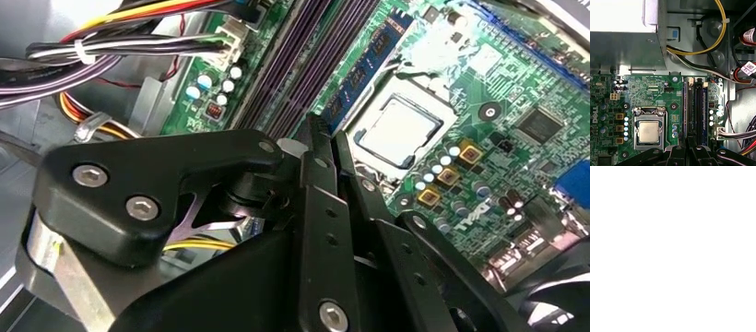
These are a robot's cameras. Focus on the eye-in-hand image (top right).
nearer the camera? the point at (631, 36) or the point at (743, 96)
point at (631, 36)
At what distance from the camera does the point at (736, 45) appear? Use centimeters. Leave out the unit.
21.4
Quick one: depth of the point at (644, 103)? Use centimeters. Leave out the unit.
21.7
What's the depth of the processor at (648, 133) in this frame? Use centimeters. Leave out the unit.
20.8
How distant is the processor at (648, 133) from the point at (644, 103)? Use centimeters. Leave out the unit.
4.5
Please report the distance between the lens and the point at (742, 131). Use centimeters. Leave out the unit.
23.1
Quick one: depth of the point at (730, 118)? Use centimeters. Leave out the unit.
22.9
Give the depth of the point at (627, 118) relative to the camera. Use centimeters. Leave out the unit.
20.8
